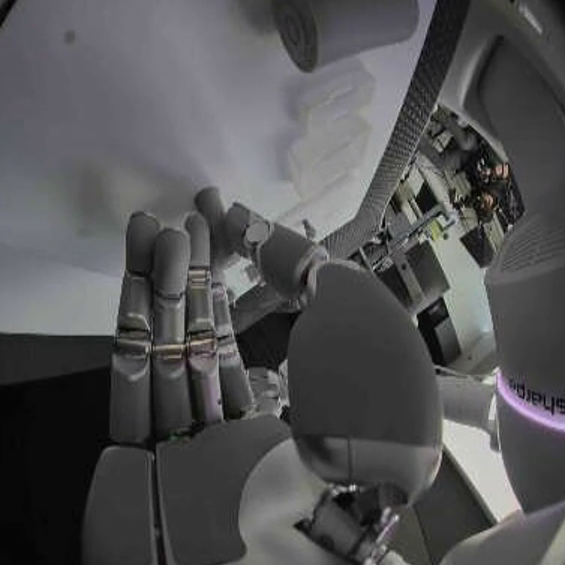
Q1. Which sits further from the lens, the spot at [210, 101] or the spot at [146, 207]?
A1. the spot at [146, 207]

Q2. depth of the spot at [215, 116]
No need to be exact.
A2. 9 cm

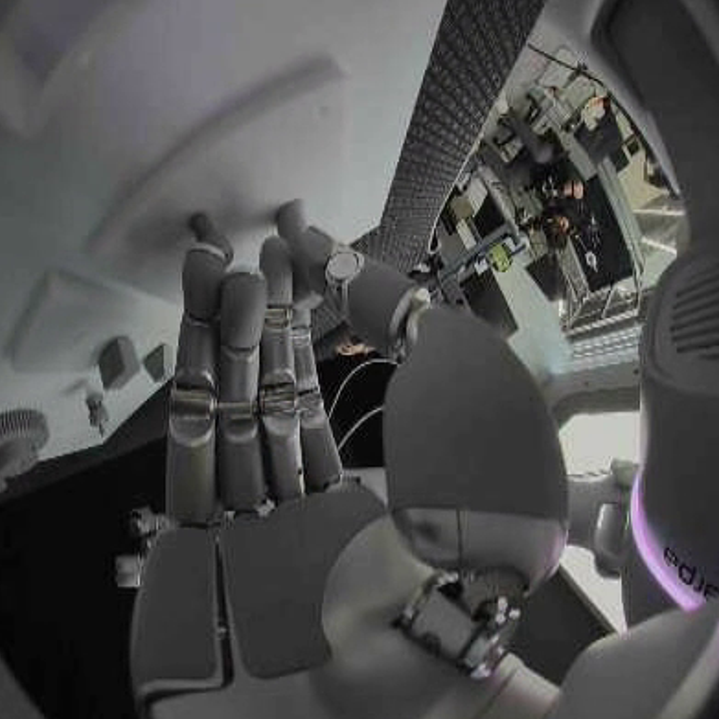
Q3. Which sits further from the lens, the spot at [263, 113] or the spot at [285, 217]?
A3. the spot at [285, 217]

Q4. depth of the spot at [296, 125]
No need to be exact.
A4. 8 cm

